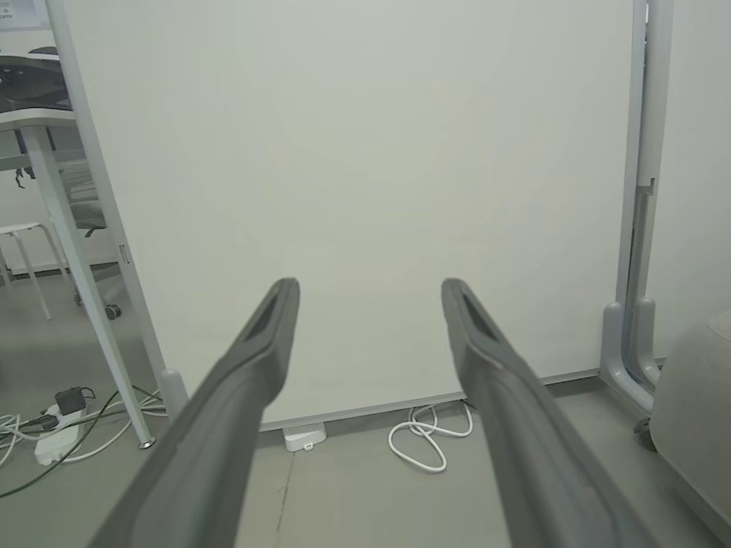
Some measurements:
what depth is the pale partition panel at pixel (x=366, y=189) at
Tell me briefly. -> Around 0.679 metres.
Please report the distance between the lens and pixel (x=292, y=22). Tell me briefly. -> Close to 0.587 metres.
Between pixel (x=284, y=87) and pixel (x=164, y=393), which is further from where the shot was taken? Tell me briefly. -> Pixel (x=164, y=393) is more distant.
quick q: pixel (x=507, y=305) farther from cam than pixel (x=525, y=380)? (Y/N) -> Y
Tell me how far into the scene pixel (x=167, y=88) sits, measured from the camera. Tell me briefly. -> It's 0.610 metres away.
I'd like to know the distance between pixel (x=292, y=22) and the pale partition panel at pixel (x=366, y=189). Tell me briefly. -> roughly 0.294 metres
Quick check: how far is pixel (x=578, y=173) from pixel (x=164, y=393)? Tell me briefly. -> 0.932 metres
